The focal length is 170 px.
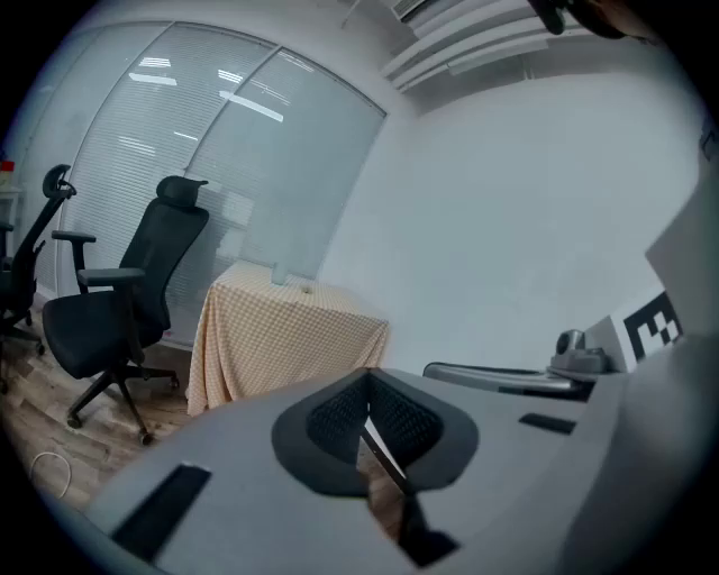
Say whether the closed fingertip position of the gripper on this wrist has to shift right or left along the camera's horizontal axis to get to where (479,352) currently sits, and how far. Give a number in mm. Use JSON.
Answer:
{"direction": "right", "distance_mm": 441}

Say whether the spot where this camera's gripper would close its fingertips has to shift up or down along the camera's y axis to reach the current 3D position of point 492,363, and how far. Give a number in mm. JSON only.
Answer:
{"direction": "down", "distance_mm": 229}

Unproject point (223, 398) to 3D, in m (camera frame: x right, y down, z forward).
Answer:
(-0.594, 0.480, 0.528)

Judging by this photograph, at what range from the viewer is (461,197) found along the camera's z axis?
0.665 m

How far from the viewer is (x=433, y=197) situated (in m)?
0.777

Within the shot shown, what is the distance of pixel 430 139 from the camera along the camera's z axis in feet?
2.642

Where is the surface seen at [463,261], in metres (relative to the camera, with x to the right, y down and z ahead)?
(0.428, -0.108, 0.644)

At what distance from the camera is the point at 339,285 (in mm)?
1272

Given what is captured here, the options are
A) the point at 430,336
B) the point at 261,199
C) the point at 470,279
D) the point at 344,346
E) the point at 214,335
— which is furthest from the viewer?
the point at 261,199

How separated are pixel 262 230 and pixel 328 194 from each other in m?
0.529

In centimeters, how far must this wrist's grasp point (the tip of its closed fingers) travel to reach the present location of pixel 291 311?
57.0

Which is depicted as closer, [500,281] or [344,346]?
[500,281]

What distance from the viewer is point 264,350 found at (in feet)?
1.966

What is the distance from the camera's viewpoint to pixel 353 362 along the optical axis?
871 mm

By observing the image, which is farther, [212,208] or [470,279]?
[212,208]

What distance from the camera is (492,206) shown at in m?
0.557

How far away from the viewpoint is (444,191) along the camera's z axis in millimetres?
732

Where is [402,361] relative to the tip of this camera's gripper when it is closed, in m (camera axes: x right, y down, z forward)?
(0.198, 0.317, 0.681)

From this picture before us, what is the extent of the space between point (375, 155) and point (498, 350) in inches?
58.74

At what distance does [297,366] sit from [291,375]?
5.9 centimetres

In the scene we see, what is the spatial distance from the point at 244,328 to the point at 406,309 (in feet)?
2.338

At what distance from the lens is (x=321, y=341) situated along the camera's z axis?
2.373 feet

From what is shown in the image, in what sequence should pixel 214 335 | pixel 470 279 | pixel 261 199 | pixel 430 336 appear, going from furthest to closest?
pixel 261 199
pixel 430 336
pixel 470 279
pixel 214 335

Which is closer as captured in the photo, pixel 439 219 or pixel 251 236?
pixel 439 219

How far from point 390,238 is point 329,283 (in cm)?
59.8

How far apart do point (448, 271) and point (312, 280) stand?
0.897 metres

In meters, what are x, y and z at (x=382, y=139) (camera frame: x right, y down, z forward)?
(0.172, -1.203, 1.121)
